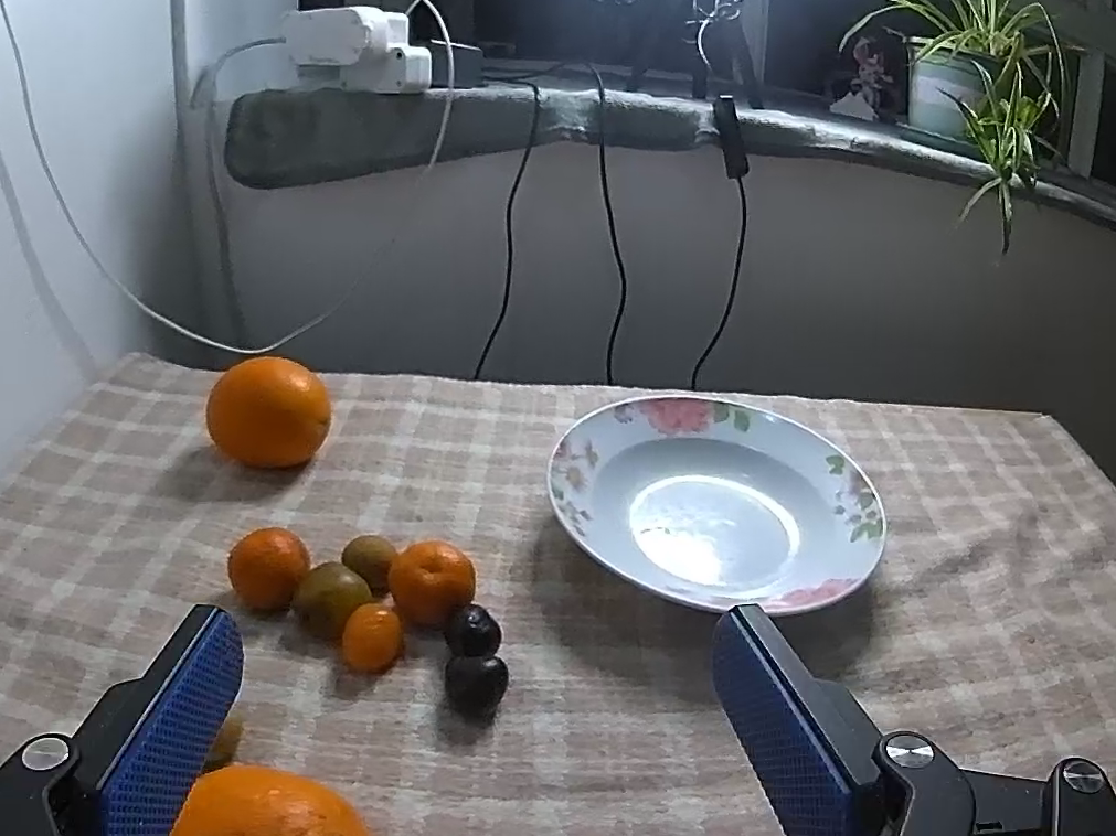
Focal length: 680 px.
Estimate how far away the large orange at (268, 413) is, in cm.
38.6
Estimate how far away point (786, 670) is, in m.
0.09
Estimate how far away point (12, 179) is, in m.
0.35
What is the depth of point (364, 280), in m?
0.61
